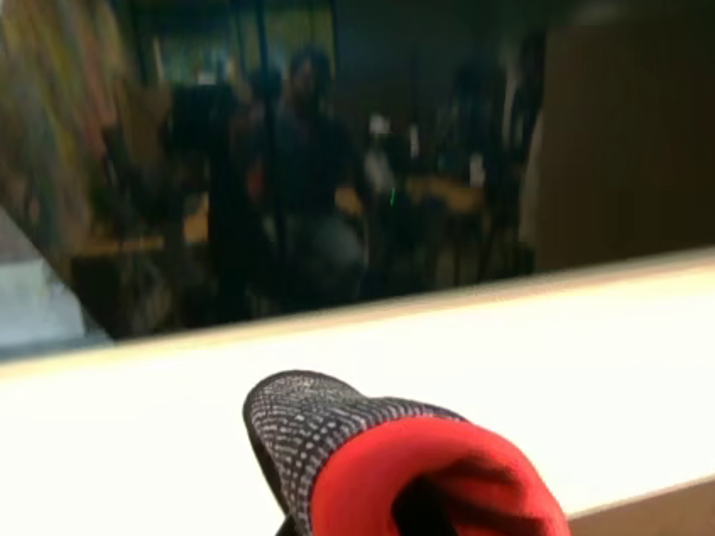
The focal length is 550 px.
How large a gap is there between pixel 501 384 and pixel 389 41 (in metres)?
0.457

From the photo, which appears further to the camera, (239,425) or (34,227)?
(239,425)

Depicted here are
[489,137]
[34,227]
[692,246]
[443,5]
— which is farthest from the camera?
[692,246]

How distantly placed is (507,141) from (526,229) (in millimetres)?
122

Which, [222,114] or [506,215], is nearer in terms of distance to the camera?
[222,114]

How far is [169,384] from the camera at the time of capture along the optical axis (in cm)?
61.7

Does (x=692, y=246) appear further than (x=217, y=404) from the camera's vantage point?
Yes

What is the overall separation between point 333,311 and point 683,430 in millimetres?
607

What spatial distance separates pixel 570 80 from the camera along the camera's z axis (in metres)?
0.698

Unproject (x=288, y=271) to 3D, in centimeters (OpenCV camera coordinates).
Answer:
(-8.4, 0.4, 66.7)

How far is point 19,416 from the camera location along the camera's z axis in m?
0.587

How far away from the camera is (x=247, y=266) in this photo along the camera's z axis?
0.653 meters

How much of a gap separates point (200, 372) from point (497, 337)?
375 millimetres

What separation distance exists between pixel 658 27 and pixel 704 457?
0.670m

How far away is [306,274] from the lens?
67.4 cm

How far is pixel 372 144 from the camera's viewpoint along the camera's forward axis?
65.3 cm

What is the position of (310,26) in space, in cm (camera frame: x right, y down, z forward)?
(-5.2, -26.4, 60.2)

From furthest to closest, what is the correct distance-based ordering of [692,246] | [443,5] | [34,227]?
[692,246] → [443,5] → [34,227]

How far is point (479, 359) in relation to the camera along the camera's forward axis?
0.717m

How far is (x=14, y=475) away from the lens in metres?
0.600

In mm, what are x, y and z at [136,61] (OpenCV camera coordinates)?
(-228, -212, 567)

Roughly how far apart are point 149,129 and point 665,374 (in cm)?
78.1

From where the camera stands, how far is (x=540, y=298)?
718mm
